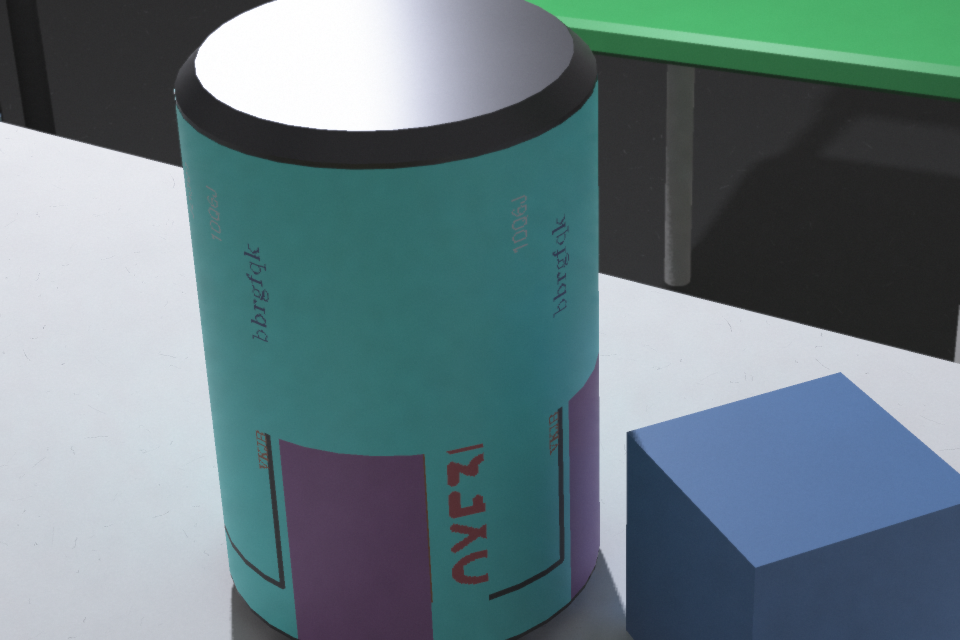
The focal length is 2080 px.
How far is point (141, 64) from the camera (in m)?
2.839
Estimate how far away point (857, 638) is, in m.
0.356
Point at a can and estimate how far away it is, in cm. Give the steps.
Position in the image: (399, 311)
Endpoints: (201, 320), (598, 319)
Span in pixels = √((598 - 201)² + (320 - 319)²) = 397 px
Actual span ≈ 7.2 cm
Distance = focal length · actual span / span in pixels = 2080 · 7.2 / 397 = 37.7 cm
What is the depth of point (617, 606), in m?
0.402
